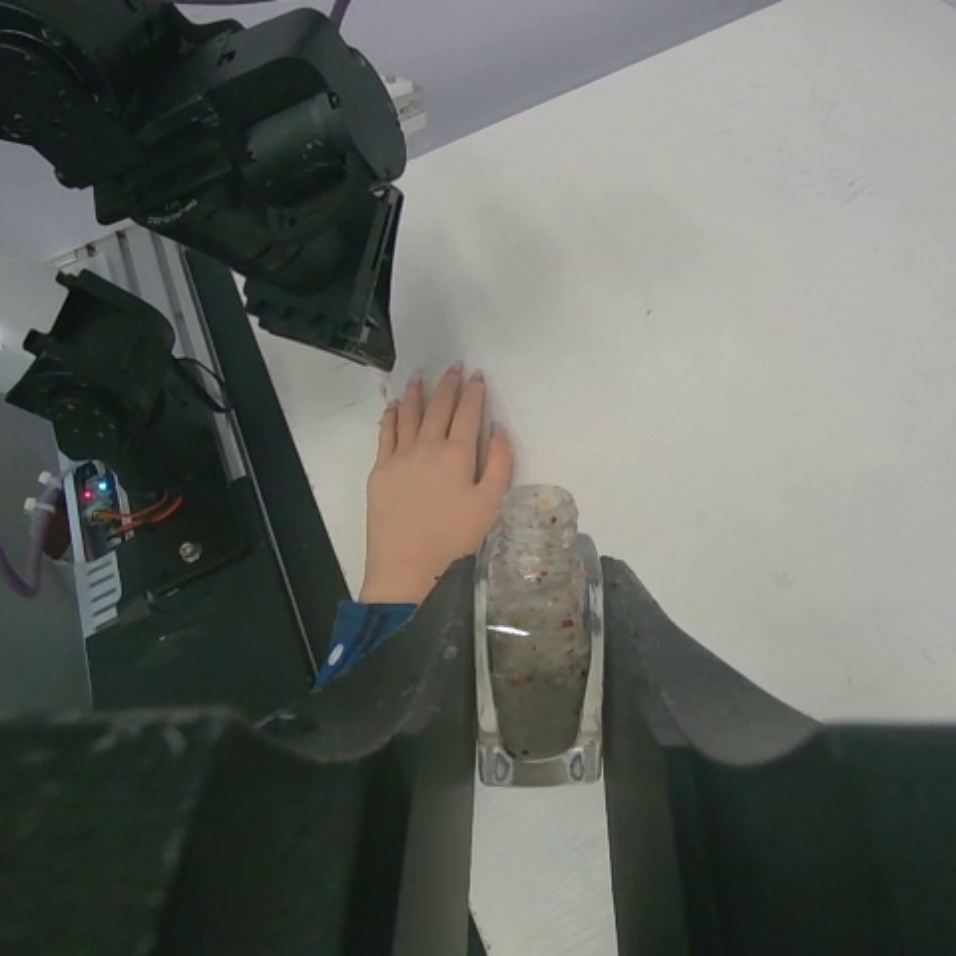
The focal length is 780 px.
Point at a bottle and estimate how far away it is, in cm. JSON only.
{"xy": [540, 618], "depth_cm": 11.8}
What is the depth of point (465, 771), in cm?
10.8
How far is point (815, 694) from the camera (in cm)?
41.2
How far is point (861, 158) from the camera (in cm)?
63.1
